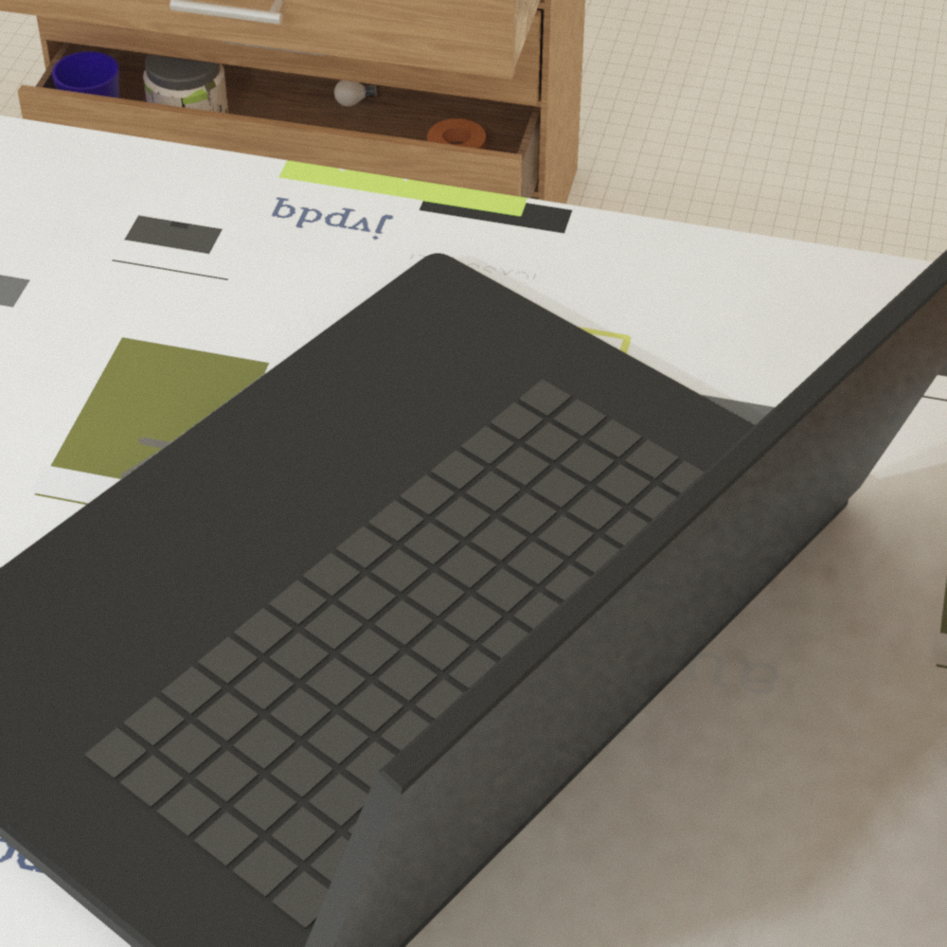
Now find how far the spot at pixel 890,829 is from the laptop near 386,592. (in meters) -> roughly 0.210 m
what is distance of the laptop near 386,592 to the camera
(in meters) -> roughly 0.794 m
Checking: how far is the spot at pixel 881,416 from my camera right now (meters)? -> roughly 0.725 m
